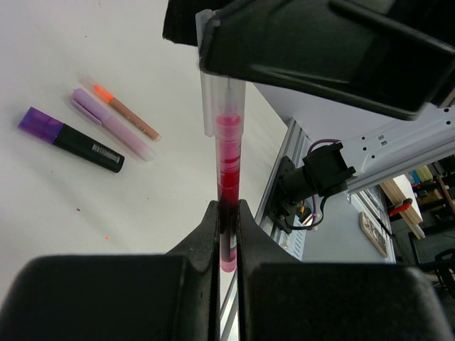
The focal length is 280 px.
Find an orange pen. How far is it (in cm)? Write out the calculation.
Pixel: (97, 89)
Edge pixels: (85, 79), (158, 140)
Apparent size = √((158 − 85)² + (140 − 79)²) = 95 px
Physical size ≈ 12.0 cm
Depth = focal length × physical size ÷ apparent size = 280 × 12.0 ÷ 95 = 35.4 cm
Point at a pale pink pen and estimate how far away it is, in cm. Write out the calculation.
Pixel: (82, 101)
Edge pixels: (73, 93), (152, 159)
Apparent size = √((152 − 73)² + (159 − 93)²) = 103 px
Physical size ≈ 11.9 cm
Depth = focal length × physical size ÷ apparent size = 280 × 11.9 ÷ 103 = 32.3 cm
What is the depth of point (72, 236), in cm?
26.5
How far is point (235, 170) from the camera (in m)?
0.11
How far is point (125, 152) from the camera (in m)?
0.35
